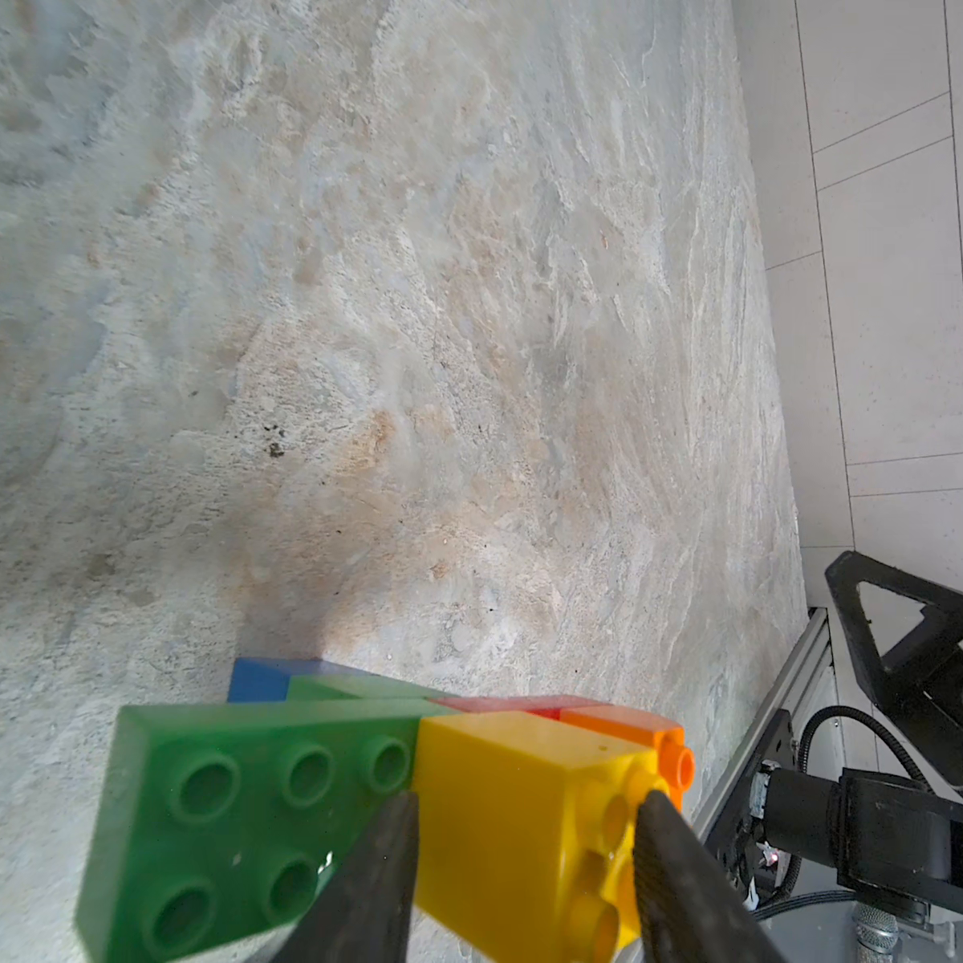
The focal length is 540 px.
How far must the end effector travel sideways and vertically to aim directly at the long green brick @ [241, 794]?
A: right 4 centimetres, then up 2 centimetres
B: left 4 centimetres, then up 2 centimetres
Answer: B: left 4 centimetres, then up 2 centimetres
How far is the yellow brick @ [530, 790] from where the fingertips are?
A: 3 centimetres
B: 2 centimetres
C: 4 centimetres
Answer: B: 2 centimetres
